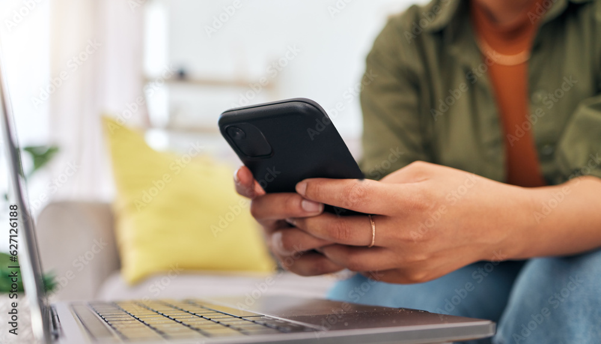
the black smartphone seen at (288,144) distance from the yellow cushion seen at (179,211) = 0.733 m
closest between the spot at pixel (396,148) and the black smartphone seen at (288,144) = the black smartphone seen at (288,144)
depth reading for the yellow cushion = 1.303 m
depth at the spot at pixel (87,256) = 1.258 m
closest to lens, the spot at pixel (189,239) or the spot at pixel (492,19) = the spot at pixel (492,19)
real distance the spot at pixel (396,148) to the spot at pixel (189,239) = 0.542 m
